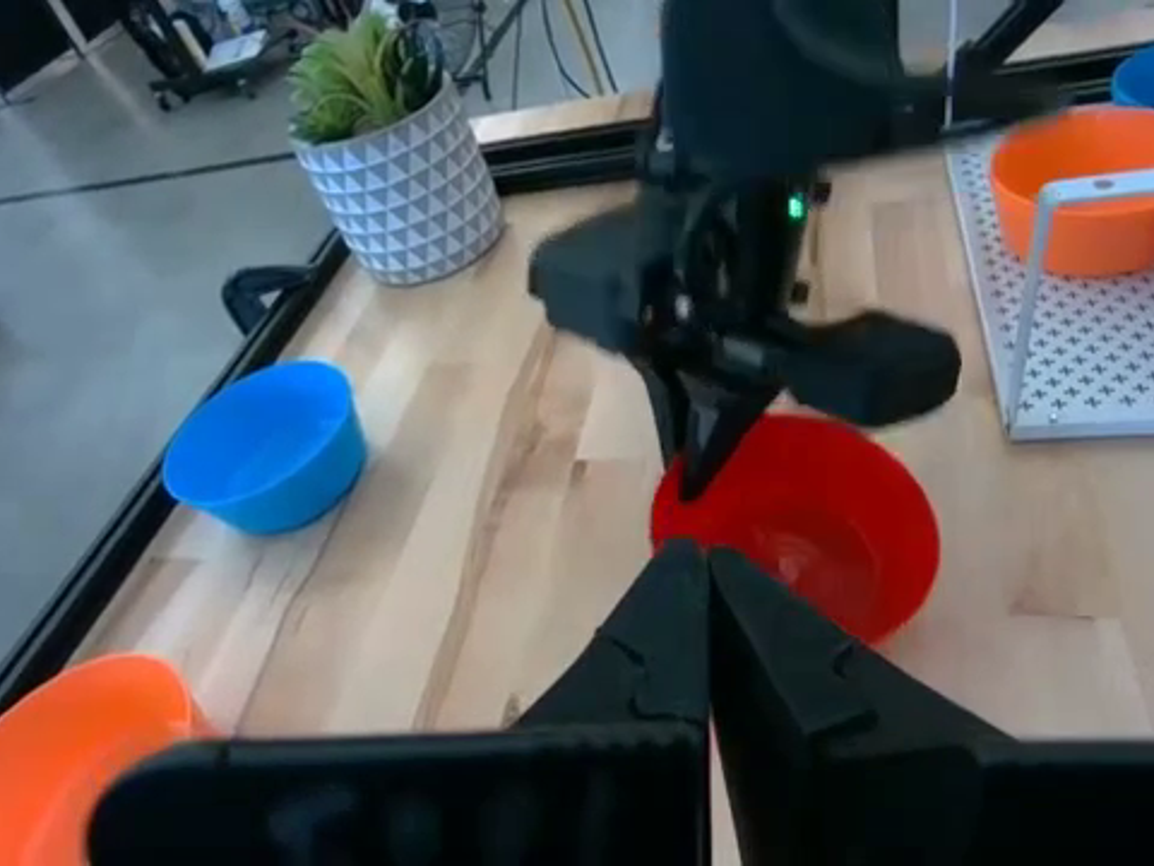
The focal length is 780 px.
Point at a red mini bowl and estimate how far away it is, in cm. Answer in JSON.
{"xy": [813, 501], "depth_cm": 34.5}
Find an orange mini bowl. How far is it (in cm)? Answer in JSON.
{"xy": [1111, 239], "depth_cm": 42.9}
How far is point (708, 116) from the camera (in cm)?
21.7
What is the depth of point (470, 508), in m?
0.446
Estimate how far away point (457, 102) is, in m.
0.590
